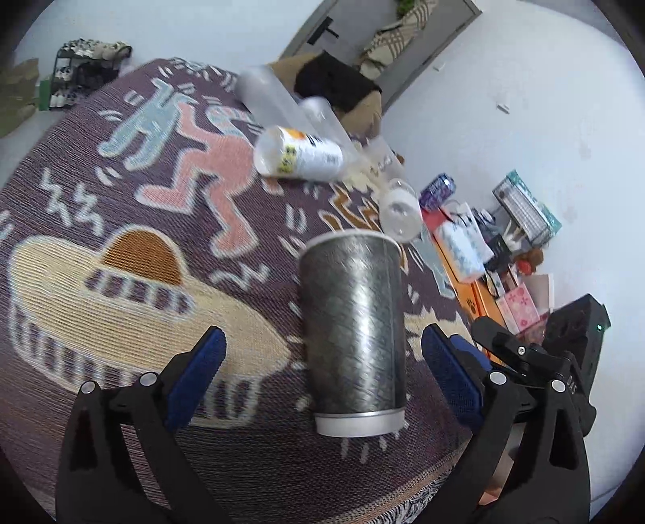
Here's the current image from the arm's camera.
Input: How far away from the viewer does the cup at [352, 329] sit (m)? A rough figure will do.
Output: 0.15 meters
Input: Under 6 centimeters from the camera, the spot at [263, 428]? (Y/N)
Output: N
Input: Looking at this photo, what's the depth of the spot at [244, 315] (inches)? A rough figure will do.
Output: 7 inches
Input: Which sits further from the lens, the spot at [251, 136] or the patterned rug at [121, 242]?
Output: The spot at [251, 136]
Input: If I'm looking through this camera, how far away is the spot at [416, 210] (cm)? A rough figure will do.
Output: 36 centimeters
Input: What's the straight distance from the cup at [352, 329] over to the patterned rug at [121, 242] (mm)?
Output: 178 millimeters
